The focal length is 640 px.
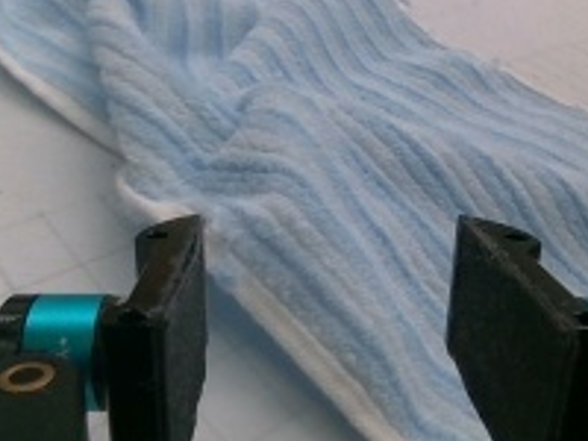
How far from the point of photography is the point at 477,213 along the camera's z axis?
0.752ft

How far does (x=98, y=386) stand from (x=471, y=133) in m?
0.226

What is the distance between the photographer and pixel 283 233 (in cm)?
17.3

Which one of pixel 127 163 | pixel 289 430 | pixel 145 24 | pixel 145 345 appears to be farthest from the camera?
pixel 145 24

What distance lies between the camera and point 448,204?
8.98 inches

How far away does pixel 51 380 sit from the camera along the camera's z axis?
63 mm

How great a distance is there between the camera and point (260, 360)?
0.170m

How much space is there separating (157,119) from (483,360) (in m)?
0.151

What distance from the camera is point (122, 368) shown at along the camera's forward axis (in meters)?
0.072

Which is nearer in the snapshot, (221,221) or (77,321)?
(77,321)

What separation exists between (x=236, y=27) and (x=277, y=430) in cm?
18.4

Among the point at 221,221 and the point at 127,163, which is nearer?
the point at 221,221

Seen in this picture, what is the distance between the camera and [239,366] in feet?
0.550

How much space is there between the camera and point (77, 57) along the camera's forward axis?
248mm

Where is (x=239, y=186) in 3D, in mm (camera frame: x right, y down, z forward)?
(-17, -10, 195)

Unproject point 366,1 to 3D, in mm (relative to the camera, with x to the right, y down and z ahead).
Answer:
(34, -106, 314)

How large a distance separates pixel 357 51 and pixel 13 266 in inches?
7.48

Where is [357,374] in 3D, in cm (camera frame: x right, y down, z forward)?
(1.6, 4.0, 16.4)

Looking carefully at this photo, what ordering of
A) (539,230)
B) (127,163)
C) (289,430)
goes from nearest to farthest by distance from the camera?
(289,430), (127,163), (539,230)

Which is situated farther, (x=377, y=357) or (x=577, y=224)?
(x=577, y=224)

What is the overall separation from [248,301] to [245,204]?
0.094ft

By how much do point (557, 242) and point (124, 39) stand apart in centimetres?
17.3

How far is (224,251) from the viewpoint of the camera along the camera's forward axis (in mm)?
173
